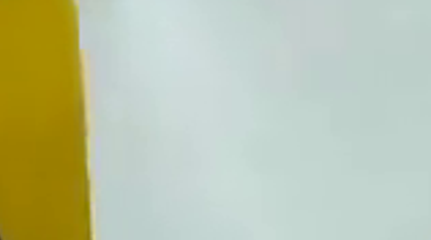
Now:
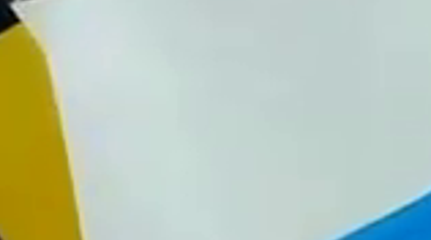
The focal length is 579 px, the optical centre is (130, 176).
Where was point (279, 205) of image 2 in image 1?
[341, 222]
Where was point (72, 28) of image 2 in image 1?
[136, 17]
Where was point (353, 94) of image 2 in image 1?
[426, 102]
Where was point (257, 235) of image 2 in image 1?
out of view
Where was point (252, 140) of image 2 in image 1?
[316, 147]
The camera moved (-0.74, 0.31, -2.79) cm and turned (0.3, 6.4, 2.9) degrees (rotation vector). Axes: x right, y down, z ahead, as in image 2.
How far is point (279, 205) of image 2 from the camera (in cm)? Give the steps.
Same point in image 1: (341, 222)
Lens distortion: too large to triangulate
Estimated depth: about 29.8 cm
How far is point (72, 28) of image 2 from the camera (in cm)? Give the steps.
Same point in image 1: (136, 17)
Lens distortion: small
Corrected for the turn = (136, 17) rotated by (-0.3, -6.4, -2.9) degrees = (63, 21)
Shift in x = 63 - 72 = -9 px, too small to triangulate
Estimated depth: about 57.6 cm
